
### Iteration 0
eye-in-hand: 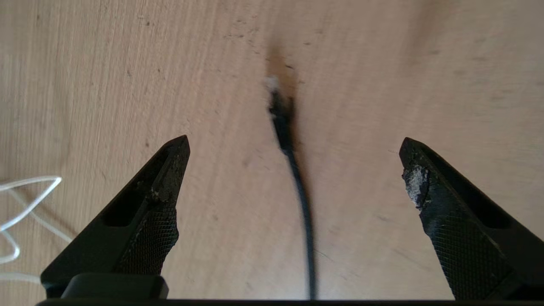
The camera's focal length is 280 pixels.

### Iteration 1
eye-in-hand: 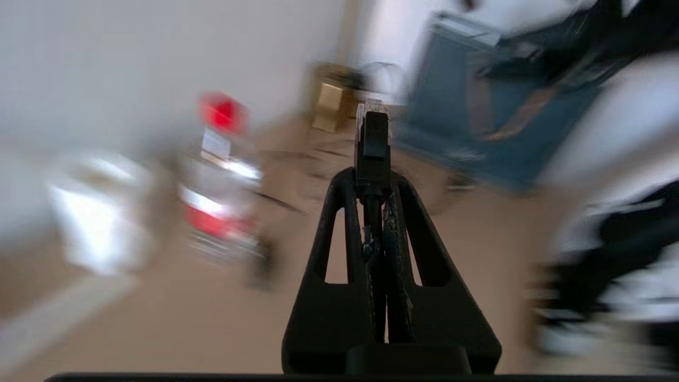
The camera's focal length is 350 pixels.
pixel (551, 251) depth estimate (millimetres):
611
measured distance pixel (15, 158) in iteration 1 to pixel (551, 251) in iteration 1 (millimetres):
778
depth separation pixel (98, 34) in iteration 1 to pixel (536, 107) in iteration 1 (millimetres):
258
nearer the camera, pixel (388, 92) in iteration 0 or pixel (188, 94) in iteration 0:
pixel (388, 92) in iteration 0
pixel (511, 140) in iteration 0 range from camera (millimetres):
151
